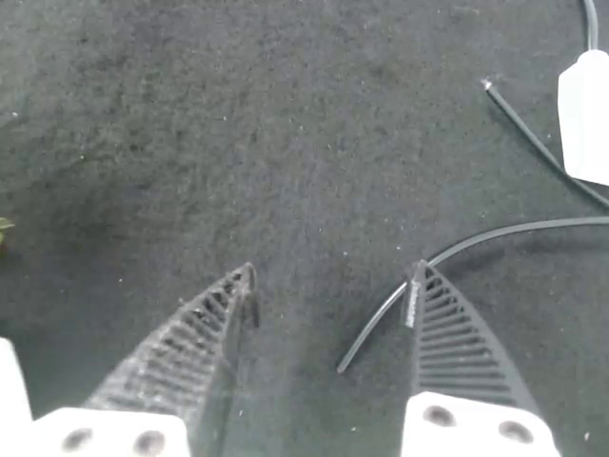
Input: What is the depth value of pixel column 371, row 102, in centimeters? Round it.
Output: 18 centimeters
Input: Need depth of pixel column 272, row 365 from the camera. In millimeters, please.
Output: 153 millimeters
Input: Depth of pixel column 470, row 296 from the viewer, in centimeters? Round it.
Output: 16 centimeters
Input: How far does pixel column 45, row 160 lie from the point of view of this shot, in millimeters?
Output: 170 millimeters
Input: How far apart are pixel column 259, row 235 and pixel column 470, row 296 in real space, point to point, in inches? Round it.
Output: 3 inches
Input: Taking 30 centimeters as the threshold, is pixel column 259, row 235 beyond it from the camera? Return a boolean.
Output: false
